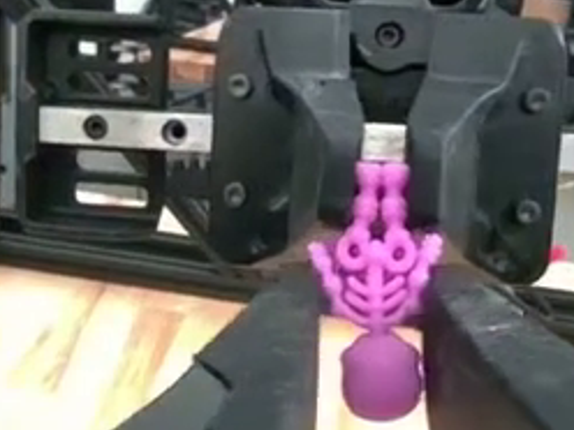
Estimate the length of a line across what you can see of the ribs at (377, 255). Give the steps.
True size ≈ 3.5 cm
Edge pixels: (356, 169), (414, 405)
Size in the image = √((414 - 356)² + (405 - 169)²) = 243 px
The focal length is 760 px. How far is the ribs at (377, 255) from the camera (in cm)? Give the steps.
Distance = focal length × true size / size in the image = 760 × 3.5 / 243 = 10.9 cm
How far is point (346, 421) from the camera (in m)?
0.469
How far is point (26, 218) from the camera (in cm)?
19.2
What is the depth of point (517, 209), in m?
0.163
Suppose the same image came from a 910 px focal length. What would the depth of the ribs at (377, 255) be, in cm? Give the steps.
Distance = focal length × true size / size in the image = 910 × 3.5 / 243 = 13.1 cm
